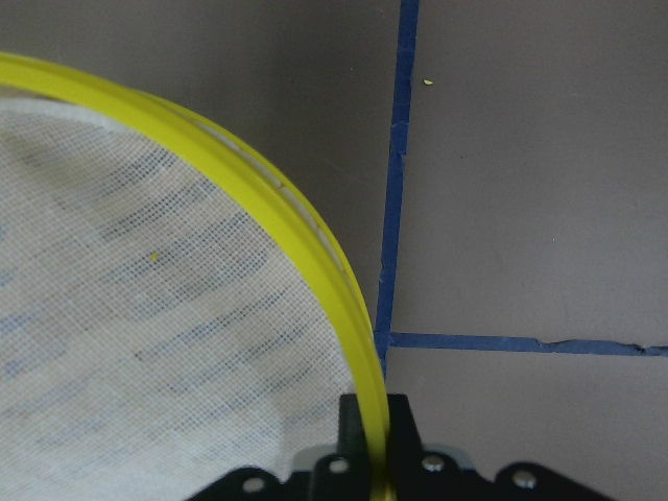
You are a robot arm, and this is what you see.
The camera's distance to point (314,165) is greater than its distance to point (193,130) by 17.5 cm.
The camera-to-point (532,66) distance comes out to 27.8 cm.
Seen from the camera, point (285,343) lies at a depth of 15.8 cm.
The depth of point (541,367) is 32.6 cm.
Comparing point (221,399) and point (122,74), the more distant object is point (122,74).
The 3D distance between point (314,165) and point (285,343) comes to 15.3 cm.
